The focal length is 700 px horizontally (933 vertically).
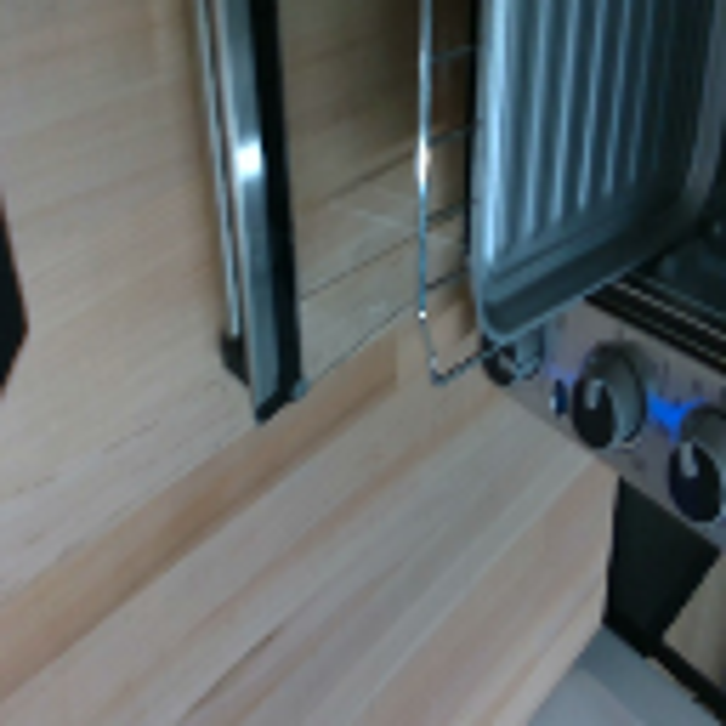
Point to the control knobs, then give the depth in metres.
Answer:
(604, 405), 0.381 metres

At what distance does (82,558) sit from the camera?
339mm

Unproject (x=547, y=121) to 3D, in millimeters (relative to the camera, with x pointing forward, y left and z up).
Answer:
(327, -85, 83)

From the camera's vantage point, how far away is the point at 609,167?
1.203 feet

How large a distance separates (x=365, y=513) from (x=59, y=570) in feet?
0.66

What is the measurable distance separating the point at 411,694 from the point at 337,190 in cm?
33.5

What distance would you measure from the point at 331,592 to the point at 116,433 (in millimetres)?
187

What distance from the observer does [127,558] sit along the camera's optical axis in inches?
14.00

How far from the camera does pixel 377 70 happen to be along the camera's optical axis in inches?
14.72

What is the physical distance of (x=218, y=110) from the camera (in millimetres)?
301

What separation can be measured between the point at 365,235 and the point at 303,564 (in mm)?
161

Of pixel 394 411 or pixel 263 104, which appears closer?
pixel 263 104

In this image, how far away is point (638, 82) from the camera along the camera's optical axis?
14.32 inches

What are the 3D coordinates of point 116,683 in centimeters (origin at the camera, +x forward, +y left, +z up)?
(37.0, 13.0, -12.6)

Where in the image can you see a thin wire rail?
(422, 190)

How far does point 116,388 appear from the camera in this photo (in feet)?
1.08

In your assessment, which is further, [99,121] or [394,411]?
[394,411]

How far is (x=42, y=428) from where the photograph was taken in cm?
31.1
